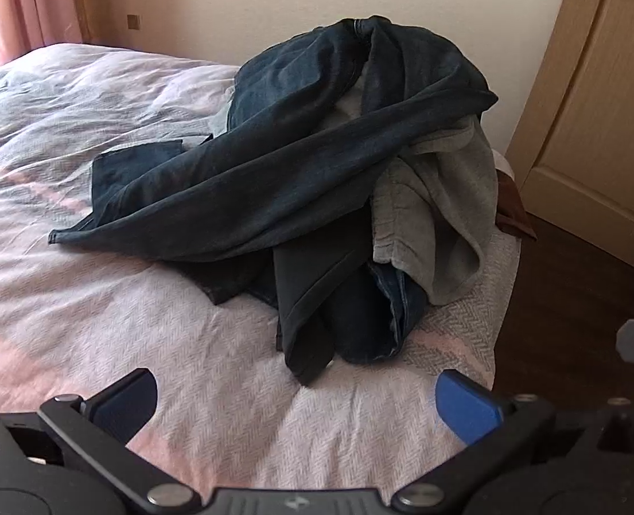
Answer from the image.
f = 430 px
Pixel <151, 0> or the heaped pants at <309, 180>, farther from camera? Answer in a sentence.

Pixel <151, 0> is farther.

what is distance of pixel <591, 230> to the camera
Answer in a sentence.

I'd say 150.1 centimetres.

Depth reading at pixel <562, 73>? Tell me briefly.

Approximately 122.6 centimetres.

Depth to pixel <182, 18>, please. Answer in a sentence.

It's roughly 162.4 centimetres from the lens.

